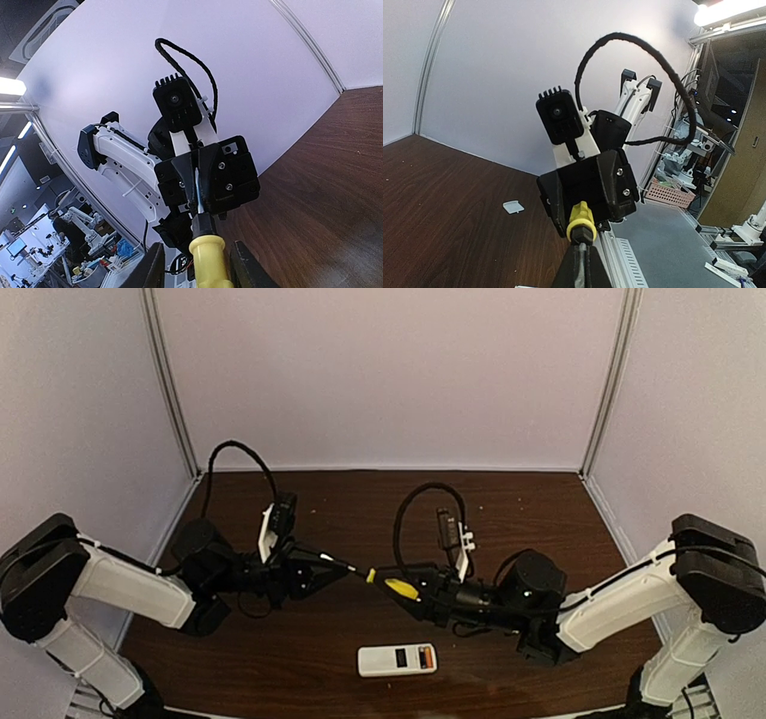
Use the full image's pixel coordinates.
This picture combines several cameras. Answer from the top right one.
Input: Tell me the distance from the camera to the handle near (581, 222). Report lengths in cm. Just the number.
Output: 11.7
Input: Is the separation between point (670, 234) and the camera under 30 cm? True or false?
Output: False
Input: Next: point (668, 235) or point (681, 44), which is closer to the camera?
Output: point (668, 235)
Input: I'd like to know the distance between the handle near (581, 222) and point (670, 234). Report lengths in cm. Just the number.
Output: 64.2
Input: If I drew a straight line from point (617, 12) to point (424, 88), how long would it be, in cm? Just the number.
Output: 82.9
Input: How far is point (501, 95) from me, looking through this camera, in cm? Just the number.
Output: 69.3
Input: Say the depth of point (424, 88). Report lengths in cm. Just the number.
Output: 63.7
